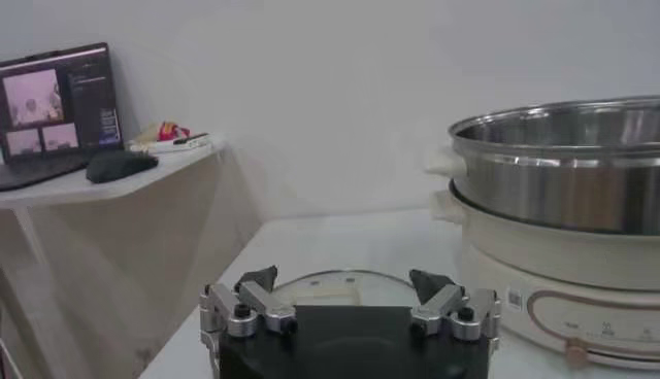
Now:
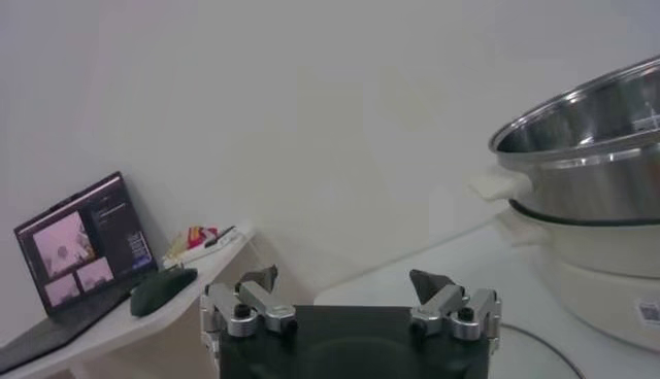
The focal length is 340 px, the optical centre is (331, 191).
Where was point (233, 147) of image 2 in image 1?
[227, 57]
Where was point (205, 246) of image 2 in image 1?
[174, 143]
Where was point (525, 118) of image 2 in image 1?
[490, 118]
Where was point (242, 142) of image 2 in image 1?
[237, 55]
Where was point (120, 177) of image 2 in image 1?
[106, 49]
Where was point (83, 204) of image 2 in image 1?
[61, 64]
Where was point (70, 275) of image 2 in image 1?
[35, 130]
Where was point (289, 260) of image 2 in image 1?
[251, 182]
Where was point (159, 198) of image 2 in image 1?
[141, 83]
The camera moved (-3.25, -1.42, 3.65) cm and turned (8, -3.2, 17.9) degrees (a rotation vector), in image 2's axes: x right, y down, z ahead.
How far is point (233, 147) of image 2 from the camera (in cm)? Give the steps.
Match in image 1: (227, 57)
Lens distortion: small
With the camera's turn undone = (227, 57) rotated by (-8, 3.2, -17.9) degrees = (224, 143)
Disparity in x = 224 - 233 = -9 px, too small to triangulate
Estimated depth ~ 73.7 cm
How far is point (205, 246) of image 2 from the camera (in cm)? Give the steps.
Match in image 1: (174, 143)
Lens distortion: small
With the camera's turn undone = (174, 143) rotated by (-8, 3.2, -17.9) degrees = (197, 237)
Disparity in y = 237 - 246 = -9 px, too small to triangulate
Estimated depth ~ 69.7 cm
